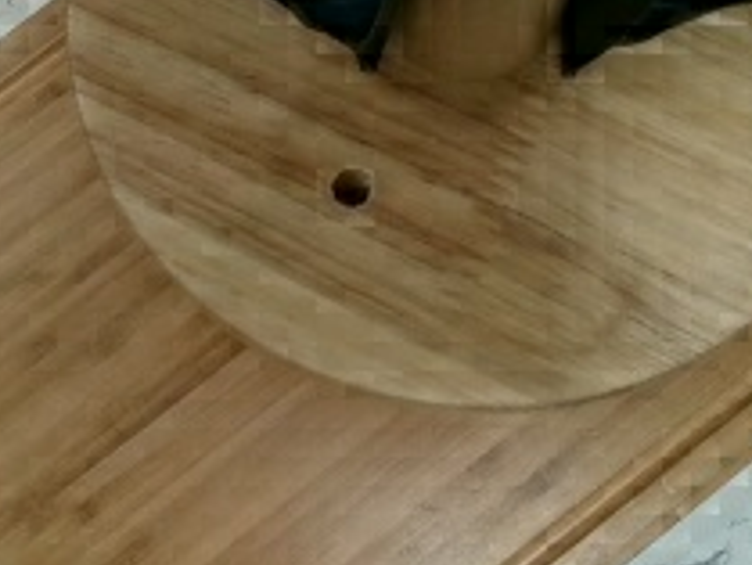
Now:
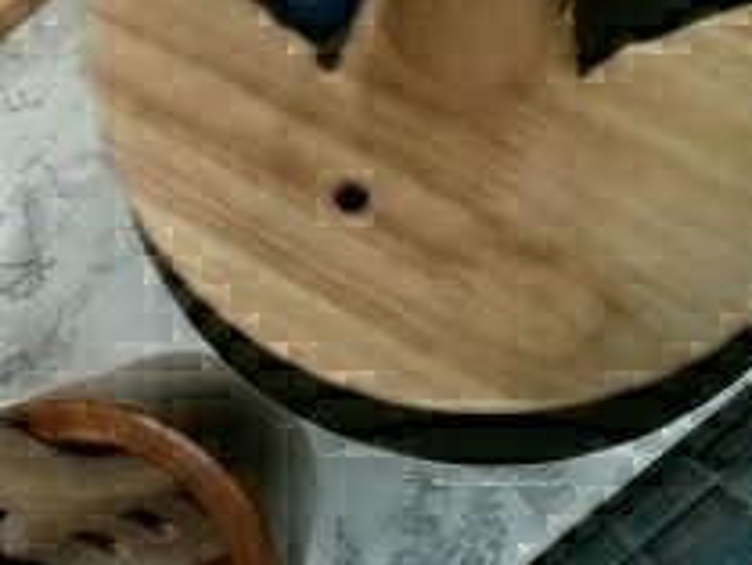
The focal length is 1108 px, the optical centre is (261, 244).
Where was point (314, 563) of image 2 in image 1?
out of view
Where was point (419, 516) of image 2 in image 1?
out of view
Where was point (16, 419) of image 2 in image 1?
out of view
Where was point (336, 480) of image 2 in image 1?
out of view
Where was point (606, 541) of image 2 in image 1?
out of view
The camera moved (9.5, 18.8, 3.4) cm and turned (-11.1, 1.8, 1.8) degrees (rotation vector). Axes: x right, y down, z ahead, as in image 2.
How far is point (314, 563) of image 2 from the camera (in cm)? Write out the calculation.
In image 1: out of view, so can't triangulate
Depth: about 36.5 cm
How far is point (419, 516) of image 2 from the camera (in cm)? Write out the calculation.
In image 1: out of view, so can't triangulate
Depth: about 36.3 cm
